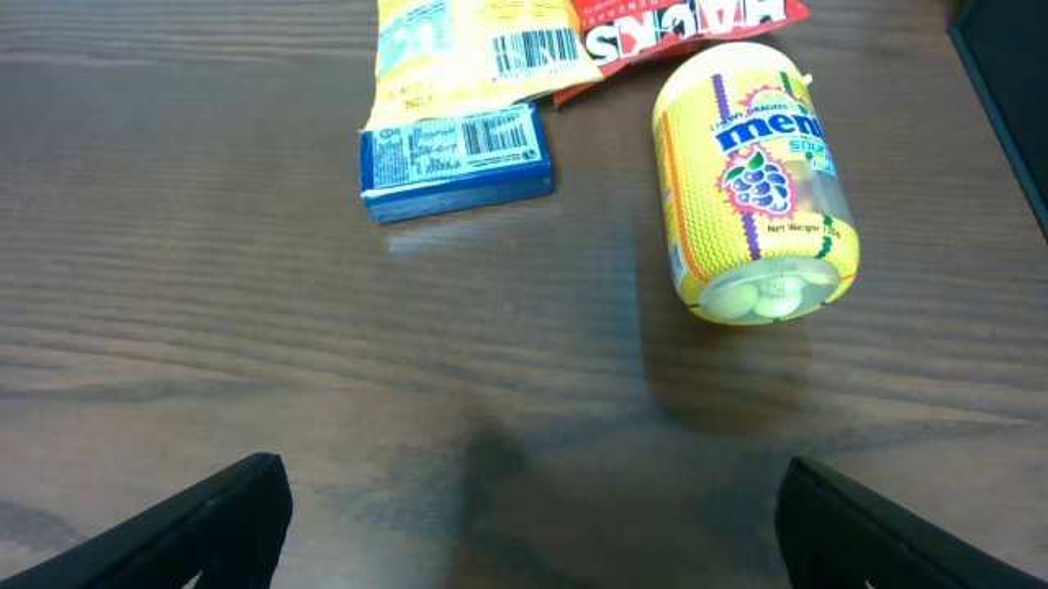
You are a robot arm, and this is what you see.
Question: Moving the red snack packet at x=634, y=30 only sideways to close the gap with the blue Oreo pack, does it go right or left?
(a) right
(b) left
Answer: (b)

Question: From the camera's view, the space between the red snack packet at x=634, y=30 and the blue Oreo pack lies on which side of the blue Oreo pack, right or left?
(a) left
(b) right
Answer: (b)

